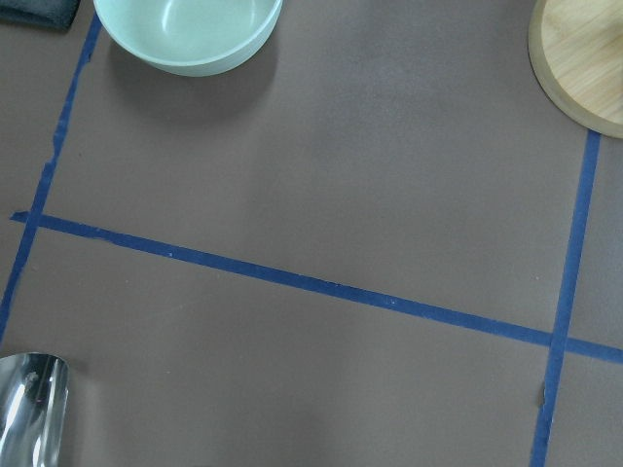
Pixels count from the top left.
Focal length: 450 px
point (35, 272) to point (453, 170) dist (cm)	32.5
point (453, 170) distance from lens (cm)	33.7
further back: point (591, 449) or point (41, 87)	point (41, 87)
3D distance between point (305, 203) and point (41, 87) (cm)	23.4
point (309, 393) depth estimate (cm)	32.1
